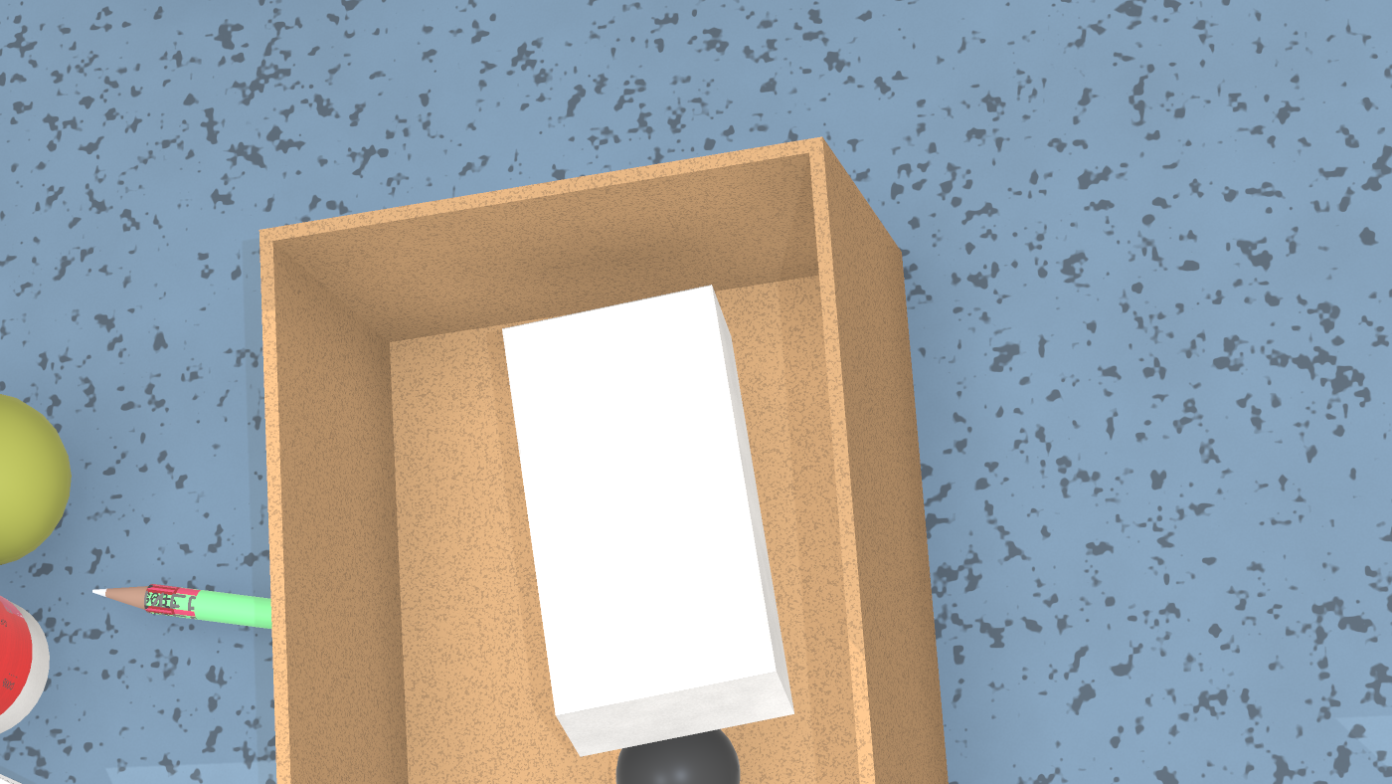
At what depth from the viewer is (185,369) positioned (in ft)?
4.749

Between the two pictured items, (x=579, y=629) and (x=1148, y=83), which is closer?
(x=579, y=629)

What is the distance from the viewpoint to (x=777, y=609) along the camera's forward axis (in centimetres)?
135.3

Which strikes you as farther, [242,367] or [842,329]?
[242,367]

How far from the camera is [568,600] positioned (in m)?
1.287

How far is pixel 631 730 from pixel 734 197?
0.604 feet

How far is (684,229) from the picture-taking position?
1.332 m

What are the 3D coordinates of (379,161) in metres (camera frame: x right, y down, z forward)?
(-0.120, -0.087, 1.451)

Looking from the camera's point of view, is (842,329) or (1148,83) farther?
(1148,83)

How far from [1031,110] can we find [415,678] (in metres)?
0.302

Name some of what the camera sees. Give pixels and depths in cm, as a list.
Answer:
- box [645, 522]: 129.4 cm

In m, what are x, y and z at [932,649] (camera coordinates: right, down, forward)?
(0.082, 0.089, 1.328)

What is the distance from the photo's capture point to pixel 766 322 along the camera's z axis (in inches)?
54.56

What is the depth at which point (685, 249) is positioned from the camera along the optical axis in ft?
4.433

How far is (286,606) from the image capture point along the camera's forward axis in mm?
1278

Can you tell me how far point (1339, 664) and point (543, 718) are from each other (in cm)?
28.2

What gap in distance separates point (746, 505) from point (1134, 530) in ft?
0.463

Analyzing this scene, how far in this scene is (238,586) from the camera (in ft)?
4.645
